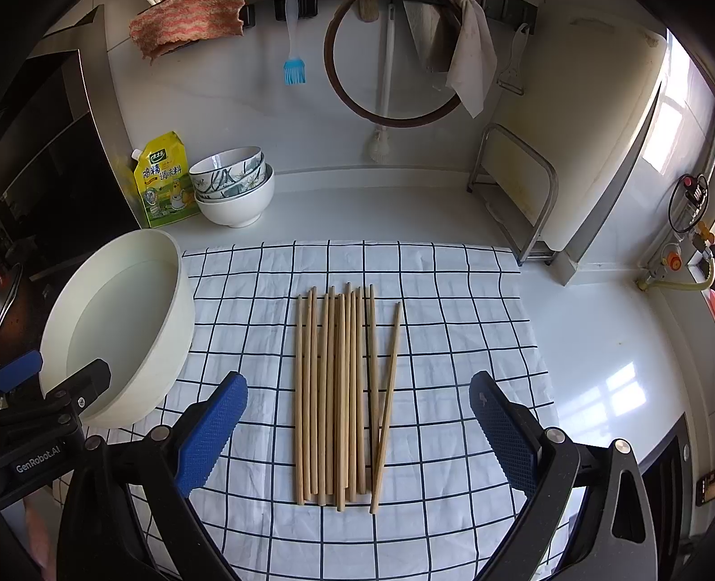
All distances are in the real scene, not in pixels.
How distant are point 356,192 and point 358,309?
0.265m

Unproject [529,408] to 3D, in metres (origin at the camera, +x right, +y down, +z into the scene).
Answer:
(0.193, 0.129, 0.245)

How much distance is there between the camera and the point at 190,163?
1.335ft

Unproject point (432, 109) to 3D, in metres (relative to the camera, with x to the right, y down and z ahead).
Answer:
(0.127, -0.311, 0.386)

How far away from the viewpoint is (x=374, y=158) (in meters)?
0.452

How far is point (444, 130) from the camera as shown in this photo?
426 millimetres

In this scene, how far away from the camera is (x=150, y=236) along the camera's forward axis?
0.312 metres

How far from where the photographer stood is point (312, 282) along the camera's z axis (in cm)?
35.0

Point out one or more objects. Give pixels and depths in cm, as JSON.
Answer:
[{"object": "cloth", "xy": [470, 313], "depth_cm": 32.5}]

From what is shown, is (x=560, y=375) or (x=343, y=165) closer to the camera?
(x=560, y=375)

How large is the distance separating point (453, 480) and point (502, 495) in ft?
0.196

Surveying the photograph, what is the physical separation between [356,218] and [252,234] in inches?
6.76

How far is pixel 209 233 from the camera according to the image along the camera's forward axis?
16.69 inches

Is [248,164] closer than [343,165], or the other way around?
[248,164]

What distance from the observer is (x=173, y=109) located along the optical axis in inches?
12.61

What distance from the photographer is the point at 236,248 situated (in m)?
0.368

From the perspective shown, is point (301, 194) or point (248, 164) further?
point (301, 194)

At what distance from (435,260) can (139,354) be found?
39.8cm
